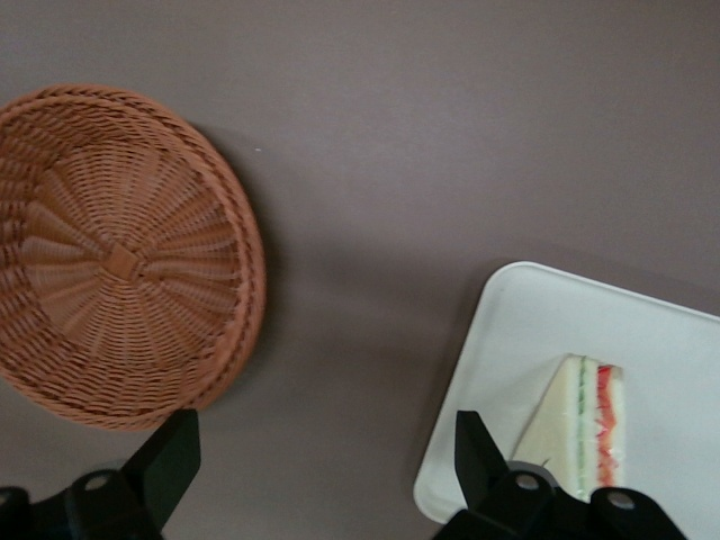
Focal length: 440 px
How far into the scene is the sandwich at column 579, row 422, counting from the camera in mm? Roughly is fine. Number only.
346

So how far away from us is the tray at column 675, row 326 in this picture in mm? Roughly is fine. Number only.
370

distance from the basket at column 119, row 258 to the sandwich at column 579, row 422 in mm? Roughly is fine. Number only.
424

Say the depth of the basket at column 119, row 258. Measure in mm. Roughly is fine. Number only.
402

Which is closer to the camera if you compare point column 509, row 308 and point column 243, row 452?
point column 509, row 308

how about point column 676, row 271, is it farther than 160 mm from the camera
Yep.

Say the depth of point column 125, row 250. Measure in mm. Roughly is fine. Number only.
400

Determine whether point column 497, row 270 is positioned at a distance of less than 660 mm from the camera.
Yep.

